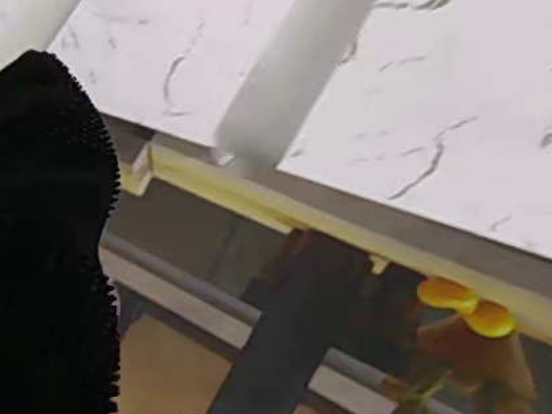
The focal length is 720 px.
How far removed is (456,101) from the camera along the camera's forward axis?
0.30m

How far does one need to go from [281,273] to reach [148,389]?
19.3 cm

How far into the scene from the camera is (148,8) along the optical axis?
15.93 inches

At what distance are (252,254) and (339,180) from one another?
339mm

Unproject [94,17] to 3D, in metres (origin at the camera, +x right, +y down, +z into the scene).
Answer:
(-0.117, -0.121, 0.468)

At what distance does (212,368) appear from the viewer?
2.493 ft

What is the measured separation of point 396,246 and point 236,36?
1.242 ft

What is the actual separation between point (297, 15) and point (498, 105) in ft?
0.68

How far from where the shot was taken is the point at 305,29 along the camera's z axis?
0.323ft

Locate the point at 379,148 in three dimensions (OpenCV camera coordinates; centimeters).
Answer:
(5.6, -3.1, 39.4)

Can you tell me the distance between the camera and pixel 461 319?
2.190ft

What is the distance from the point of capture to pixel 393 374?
2.218 ft

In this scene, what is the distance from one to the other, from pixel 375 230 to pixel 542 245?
0.33 meters

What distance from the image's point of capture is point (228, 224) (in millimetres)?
830

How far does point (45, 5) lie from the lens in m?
0.15

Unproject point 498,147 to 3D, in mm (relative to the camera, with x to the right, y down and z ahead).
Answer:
(96, -26, 317)

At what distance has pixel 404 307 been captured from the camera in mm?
701

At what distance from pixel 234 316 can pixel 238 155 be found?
27.22 inches
